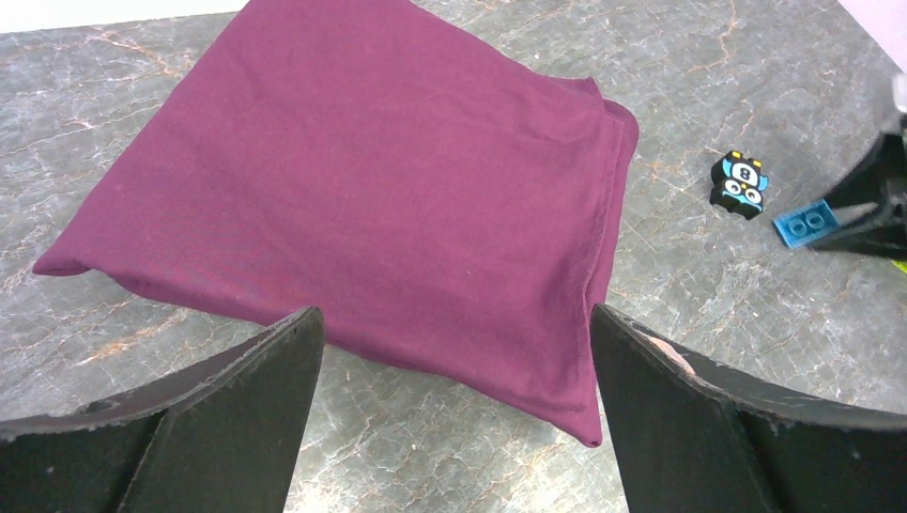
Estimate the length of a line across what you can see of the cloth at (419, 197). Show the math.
Real size ≈ 35.2 cm
Endpoints: (154, 115), (612, 258)
Size in pixels = sqrt((612 - 154)^2 + (258 - 115)^2) = 480 px
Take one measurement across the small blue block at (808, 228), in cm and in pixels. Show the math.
Real size ≈ 3.7 cm
Endpoints: (799, 208), (814, 240)
Size in pixels = sqrt((814 - 799)^2 + (240 - 208)^2) = 35 px
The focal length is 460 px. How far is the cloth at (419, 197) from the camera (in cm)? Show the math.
Depth = focal length * real size / size in pixels = 460 * 35.2 / 480 = 33.7 cm
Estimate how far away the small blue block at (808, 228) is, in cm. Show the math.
Depth = focal length * real size / size in pixels = 460 * 3.7 / 35 = 48.6 cm
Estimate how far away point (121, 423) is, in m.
0.062
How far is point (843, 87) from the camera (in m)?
0.613
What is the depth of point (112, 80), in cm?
42.2
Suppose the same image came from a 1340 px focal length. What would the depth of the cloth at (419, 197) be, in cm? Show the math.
Depth = focal length * real size / size in pixels = 1340 * 35.2 / 480 = 98.3 cm
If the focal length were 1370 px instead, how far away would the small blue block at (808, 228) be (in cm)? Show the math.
Depth = focal length * real size / size in pixels = 1370 * 3.7 / 35 = 144.8 cm
